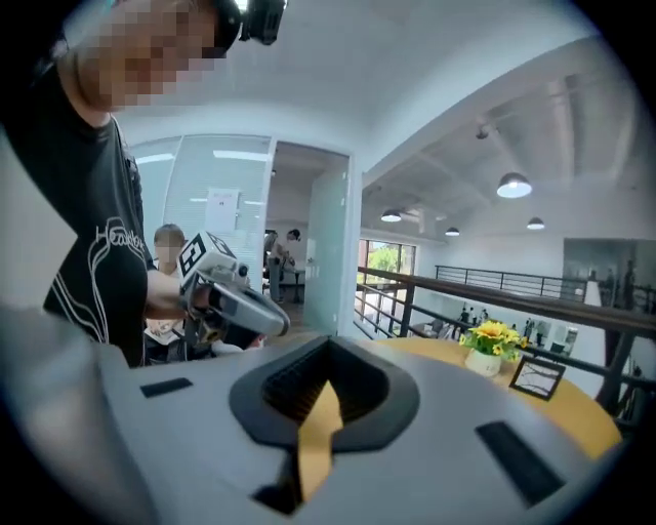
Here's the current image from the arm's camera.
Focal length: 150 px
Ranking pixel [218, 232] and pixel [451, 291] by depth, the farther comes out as pixel [218, 232].
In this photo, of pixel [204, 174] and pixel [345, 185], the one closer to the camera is pixel [204, 174].
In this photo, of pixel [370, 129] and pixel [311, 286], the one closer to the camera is pixel [370, 129].
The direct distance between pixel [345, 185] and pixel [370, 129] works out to 0.88 metres.
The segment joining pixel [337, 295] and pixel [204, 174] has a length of 1.90 metres.
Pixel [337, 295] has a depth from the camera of 1.72 metres.
